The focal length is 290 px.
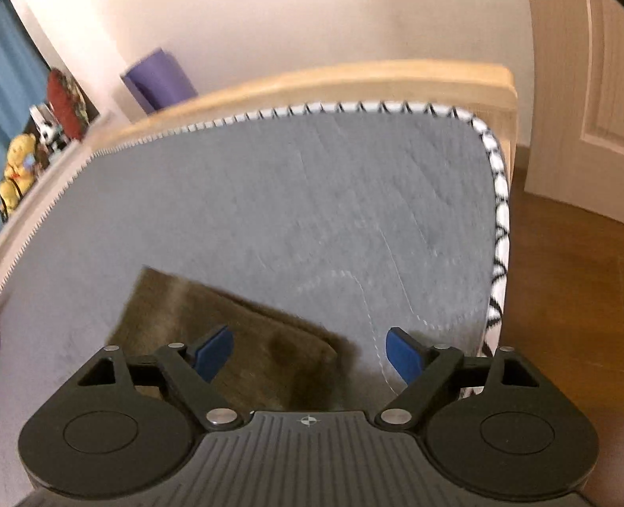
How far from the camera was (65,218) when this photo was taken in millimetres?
766

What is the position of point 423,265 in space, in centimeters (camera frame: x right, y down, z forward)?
(8.6, 0.9, 21.6)

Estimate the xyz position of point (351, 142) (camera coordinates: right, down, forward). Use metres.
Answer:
(0.049, -0.137, 0.346)

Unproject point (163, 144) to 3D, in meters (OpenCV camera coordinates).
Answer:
(-0.388, -0.288, 0.669)

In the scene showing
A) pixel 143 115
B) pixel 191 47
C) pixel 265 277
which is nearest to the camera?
pixel 265 277

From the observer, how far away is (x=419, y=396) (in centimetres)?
6.4

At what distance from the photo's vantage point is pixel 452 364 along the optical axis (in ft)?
0.258

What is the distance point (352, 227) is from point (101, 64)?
153.5cm

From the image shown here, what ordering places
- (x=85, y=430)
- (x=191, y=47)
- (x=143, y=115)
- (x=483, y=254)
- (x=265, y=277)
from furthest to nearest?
(x=143, y=115) > (x=191, y=47) > (x=265, y=277) > (x=483, y=254) > (x=85, y=430)

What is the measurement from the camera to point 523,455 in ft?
0.117

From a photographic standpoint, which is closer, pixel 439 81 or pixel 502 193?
pixel 502 193

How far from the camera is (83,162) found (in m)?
1.034

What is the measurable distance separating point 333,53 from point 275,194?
2.181ft

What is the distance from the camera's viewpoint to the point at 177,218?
39.5cm

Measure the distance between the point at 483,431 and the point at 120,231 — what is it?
577 mm

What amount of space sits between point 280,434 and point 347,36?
90.0 cm

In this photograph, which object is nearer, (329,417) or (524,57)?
(329,417)

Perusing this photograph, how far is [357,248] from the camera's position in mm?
248

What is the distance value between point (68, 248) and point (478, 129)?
88.6cm

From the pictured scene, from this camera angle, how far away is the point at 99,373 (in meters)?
0.069

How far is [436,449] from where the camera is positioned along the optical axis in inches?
1.74

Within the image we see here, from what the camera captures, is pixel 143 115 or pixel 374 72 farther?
pixel 143 115

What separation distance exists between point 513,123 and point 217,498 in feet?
1.340
